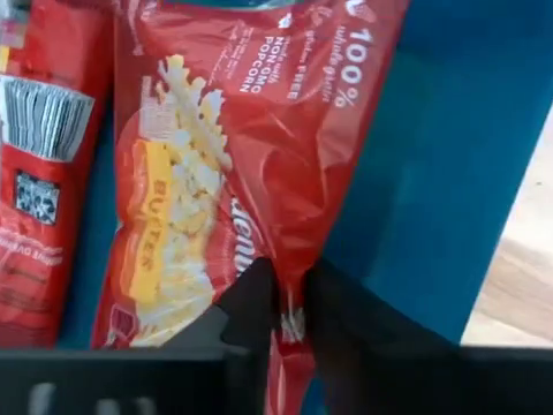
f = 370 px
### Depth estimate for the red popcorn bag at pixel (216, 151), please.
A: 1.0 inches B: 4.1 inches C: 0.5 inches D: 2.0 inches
B

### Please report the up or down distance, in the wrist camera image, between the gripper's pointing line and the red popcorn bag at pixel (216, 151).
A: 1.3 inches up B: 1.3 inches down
A

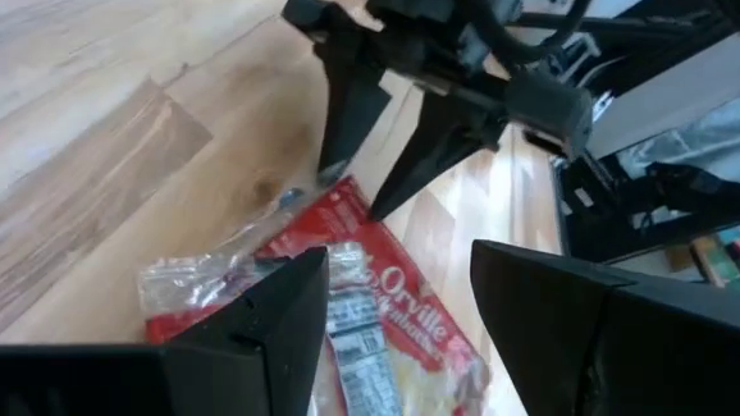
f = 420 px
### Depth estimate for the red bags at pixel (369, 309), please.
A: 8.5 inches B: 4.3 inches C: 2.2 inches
A

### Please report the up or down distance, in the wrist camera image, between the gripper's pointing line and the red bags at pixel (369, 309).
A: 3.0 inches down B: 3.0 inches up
A

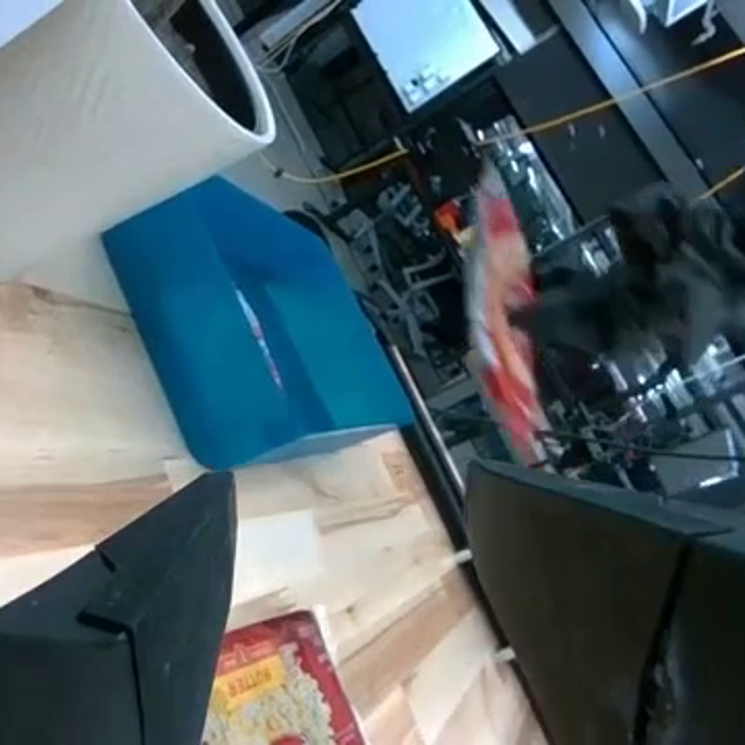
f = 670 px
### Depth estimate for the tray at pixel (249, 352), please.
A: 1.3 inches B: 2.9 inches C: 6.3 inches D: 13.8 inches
D

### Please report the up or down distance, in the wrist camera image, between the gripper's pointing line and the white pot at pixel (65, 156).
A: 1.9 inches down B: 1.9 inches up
B

